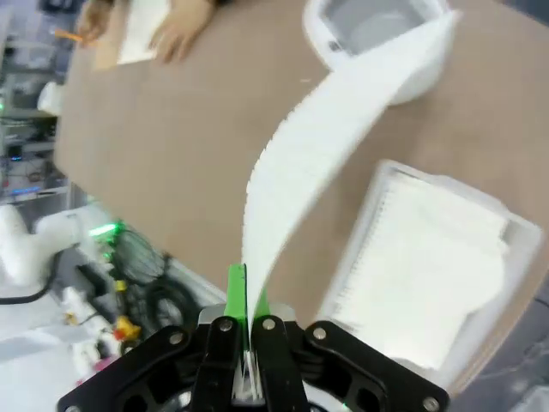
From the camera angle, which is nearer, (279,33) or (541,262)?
(541,262)

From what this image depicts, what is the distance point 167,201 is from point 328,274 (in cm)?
33.8

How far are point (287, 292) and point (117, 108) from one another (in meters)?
0.54

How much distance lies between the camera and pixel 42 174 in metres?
2.53

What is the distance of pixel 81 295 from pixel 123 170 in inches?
27.71

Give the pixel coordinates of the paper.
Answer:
(343,120)

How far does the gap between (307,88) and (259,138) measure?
10.8 cm

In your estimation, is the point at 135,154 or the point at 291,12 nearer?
the point at 291,12

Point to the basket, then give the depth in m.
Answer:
(367, 219), 0.400 m

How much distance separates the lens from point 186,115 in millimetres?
531

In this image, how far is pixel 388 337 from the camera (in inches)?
16.16

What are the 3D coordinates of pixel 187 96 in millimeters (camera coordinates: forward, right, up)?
(524, -159, 212)

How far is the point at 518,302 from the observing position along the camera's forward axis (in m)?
0.33

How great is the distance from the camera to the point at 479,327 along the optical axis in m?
0.31

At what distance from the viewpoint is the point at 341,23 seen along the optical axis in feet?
1.08

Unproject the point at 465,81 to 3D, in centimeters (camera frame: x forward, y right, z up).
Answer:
(32.5, 24.5, 17.0)

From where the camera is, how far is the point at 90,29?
0.49 meters

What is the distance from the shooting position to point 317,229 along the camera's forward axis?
0.46m

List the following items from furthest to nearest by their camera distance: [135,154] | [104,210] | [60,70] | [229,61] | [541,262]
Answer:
[60,70] → [104,210] → [135,154] → [229,61] → [541,262]
